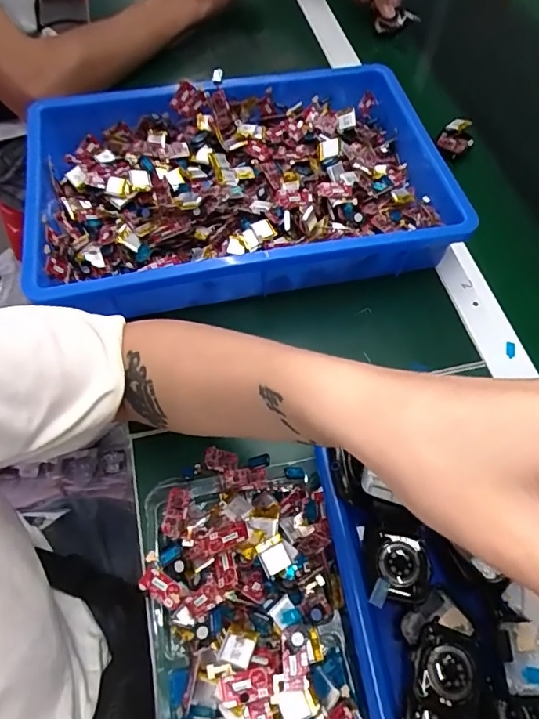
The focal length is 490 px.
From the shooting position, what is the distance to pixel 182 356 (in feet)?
0.90

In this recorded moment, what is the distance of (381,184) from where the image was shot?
47.1 centimetres

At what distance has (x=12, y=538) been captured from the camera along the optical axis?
0.30 m

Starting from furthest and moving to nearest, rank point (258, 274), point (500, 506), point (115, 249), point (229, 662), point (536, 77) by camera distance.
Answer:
point (536, 77) > point (115, 249) > point (258, 274) > point (229, 662) > point (500, 506)

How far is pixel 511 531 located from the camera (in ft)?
0.49

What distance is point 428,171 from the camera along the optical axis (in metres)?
0.49

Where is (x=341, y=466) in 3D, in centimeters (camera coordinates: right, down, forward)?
(4.6, 6.8, 31.0)

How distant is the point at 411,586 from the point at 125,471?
688mm

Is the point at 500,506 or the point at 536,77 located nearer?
the point at 500,506

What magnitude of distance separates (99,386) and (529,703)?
29.9cm

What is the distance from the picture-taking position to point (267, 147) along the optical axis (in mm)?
497

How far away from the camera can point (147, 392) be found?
0.942 ft

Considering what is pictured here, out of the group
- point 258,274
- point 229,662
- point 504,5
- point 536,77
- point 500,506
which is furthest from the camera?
point 536,77

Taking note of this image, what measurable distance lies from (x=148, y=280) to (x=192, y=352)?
12.9 cm

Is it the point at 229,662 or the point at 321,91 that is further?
the point at 321,91

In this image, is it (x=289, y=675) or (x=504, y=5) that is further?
(x=504, y=5)

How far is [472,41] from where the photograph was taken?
112.7 centimetres

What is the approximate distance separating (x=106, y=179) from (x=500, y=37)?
3.547 feet

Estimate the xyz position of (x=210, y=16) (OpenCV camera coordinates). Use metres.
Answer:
(-0.093, -0.539, 0.761)

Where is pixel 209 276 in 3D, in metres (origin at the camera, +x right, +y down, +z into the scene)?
(-0.047, -0.066, 0.385)

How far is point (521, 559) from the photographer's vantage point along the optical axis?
0.488 feet

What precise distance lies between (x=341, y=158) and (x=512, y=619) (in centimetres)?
39.9

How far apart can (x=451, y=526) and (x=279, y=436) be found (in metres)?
0.10
